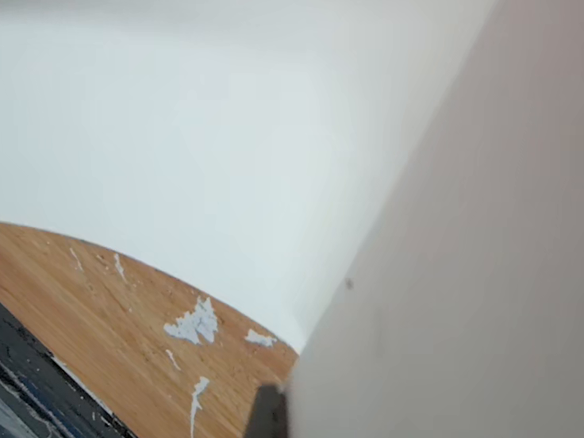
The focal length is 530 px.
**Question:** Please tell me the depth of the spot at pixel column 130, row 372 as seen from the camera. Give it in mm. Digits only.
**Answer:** 265

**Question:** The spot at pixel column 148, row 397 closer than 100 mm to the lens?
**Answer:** No

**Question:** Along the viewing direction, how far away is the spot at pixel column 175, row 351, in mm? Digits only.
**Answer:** 230

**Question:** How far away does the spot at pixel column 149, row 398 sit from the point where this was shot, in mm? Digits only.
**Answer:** 267

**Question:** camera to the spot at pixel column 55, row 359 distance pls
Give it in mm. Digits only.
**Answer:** 323

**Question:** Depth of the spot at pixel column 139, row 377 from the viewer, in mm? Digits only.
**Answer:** 262

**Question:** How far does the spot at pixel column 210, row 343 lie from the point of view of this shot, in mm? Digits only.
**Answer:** 213

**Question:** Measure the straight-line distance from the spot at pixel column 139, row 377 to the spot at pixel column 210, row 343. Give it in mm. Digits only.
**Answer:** 67

